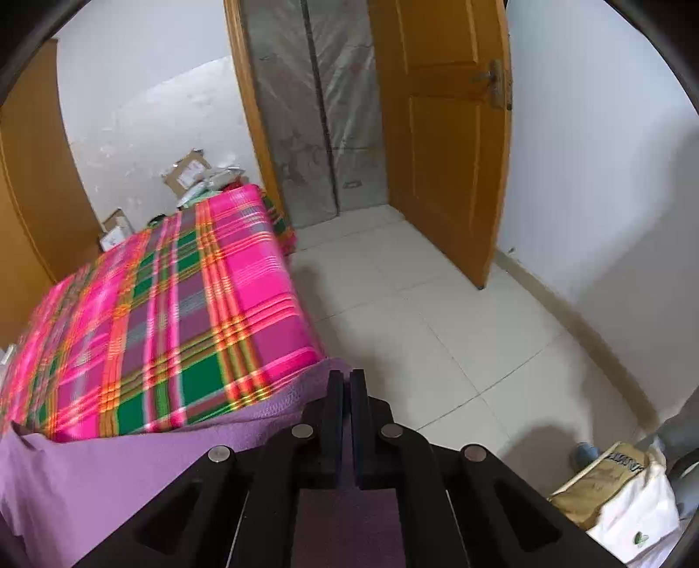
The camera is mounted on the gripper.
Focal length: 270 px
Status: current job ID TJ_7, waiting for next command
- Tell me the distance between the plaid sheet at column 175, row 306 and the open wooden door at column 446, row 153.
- Around 123 centimeters
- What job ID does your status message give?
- TJ_7
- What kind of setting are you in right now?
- I'm in an indoor room with white walls and pale floor tiles.
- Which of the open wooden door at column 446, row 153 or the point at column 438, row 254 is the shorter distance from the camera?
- The open wooden door at column 446, row 153
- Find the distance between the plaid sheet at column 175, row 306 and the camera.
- Around 23 centimeters
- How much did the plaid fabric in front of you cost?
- I can't tell from the photo what the plaid fabric cost.
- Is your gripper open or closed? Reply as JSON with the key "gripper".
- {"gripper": "closed"}
